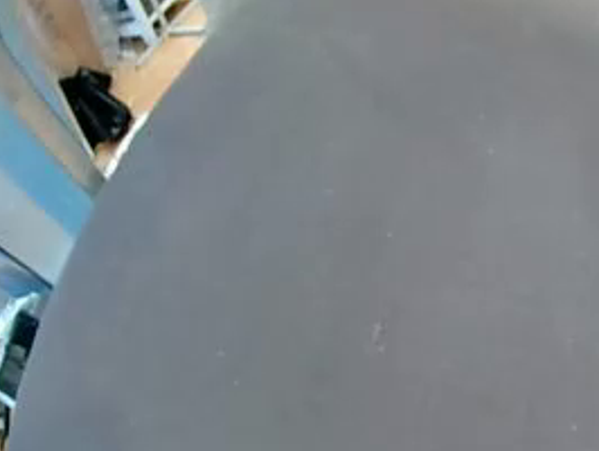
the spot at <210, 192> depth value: 45.0 cm
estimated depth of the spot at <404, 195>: 39.1 cm
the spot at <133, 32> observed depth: 202.7 cm
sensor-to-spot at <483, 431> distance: 28.0 cm
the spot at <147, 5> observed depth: 197.3 cm
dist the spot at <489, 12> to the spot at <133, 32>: 195.5 cm
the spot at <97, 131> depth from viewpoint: 171.8 cm
